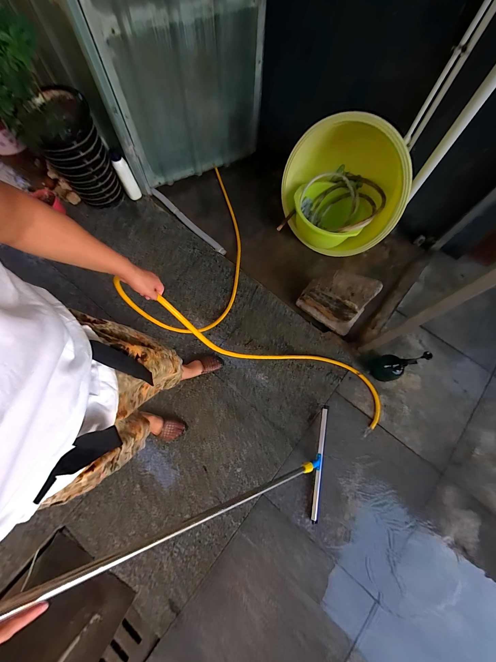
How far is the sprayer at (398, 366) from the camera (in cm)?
118.7
